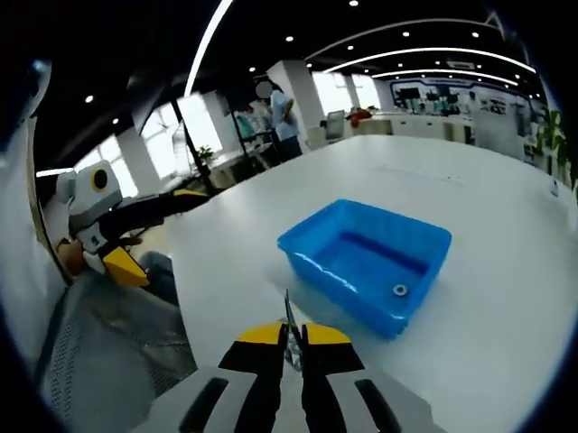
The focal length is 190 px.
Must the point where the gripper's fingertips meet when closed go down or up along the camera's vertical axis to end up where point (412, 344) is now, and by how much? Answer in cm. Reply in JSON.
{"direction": "down", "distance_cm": 4.0}

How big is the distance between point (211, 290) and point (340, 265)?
18.7 cm

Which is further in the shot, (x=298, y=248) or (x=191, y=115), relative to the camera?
(x=191, y=115)

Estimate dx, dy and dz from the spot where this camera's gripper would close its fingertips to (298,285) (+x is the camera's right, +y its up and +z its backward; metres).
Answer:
(0.005, -0.006, -0.100)

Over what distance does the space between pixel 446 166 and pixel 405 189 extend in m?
0.24

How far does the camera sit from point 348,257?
23.6 cm

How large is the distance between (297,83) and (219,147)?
7.425 ft

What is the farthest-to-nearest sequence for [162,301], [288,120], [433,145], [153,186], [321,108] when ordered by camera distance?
[321,108] → [153,186] → [288,120] → [433,145] → [162,301]

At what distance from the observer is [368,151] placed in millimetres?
668

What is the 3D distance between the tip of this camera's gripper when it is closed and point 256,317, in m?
0.09

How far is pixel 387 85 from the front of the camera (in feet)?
13.64

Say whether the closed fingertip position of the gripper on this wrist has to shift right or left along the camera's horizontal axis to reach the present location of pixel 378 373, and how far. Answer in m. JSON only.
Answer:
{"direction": "right", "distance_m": 0.027}

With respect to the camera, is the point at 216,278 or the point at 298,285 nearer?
the point at 298,285

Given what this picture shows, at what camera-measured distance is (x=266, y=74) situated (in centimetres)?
332.8

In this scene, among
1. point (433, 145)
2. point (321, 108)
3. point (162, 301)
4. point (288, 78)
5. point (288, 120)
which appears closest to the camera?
point (162, 301)

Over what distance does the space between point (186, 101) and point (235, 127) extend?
9.793ft

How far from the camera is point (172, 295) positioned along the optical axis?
2.239 feet

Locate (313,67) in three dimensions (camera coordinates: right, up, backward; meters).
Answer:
(0.588, 4.295, -3.614)

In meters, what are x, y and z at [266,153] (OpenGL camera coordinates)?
(-0.307, 0.957, -2.234)

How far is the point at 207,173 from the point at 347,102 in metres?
5.60

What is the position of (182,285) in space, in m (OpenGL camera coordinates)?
(-0.187, -0.095, -0.281)

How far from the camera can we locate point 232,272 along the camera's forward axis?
279 millimetres

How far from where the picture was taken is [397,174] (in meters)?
0.42

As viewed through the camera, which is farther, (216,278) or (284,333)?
(216,278)

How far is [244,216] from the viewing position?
0.44 meters

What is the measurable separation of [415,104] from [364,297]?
18.954ft

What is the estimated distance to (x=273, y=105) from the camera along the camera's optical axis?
1.69m
